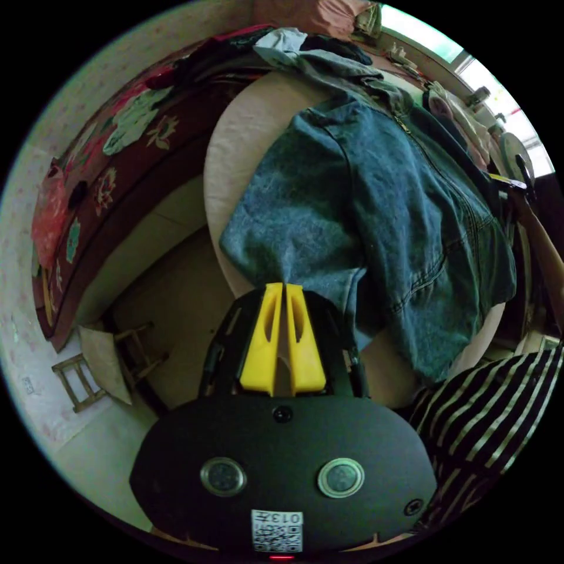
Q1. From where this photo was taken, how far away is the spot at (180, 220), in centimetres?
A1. 59.0 cm.

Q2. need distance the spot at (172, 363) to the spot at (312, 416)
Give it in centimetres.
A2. 132.3 cm.

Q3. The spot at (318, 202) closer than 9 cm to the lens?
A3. No.

